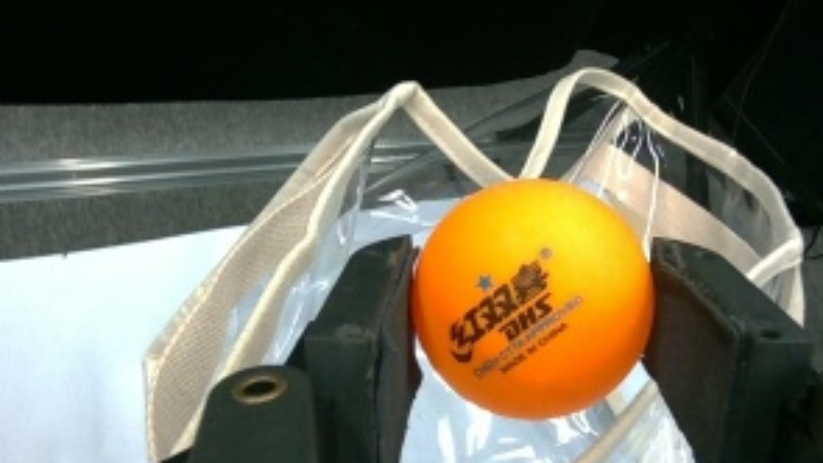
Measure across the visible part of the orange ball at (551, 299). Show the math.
Actual size ≈ 3.6 cm
Edge pixels: (414, 299), (654, 299)
Apparent size = 654 − 414 = 240 px
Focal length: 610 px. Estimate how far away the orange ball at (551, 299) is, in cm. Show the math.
Depth = focal length × actual size ÷ apparent size = 610 × 3.6 ÷ 240 = 9.2 cm
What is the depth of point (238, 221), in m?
1.179
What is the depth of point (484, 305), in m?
0.086
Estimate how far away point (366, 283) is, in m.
0.085
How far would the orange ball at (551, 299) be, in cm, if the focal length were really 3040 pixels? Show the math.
Depth = focal length × actual size ÷ apparent size = 3040 × 3.6 ÷ 240 = 45.6 cm
